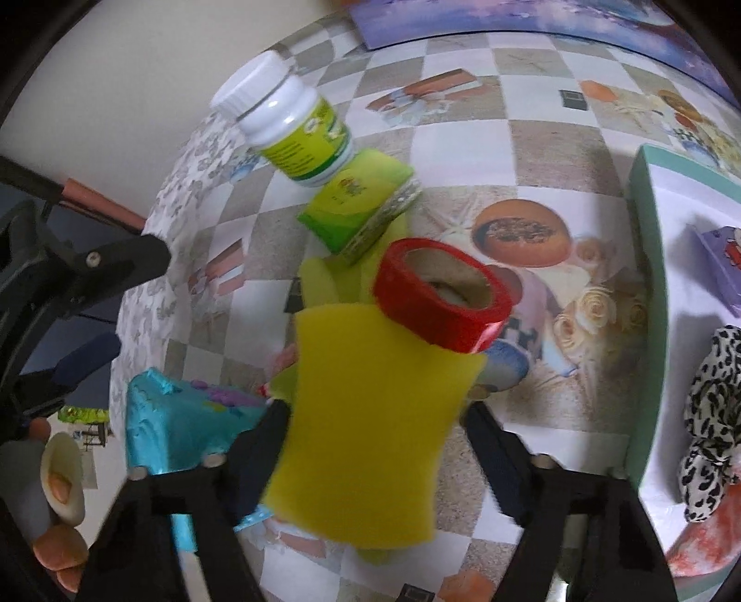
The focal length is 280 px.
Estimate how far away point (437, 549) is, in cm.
11.1
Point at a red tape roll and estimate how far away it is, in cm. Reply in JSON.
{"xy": [433, 302], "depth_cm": 9.2}
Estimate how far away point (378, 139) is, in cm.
17.7
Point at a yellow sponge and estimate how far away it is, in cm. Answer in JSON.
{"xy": [376, 404], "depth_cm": 9.5}
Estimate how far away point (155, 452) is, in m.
0.083
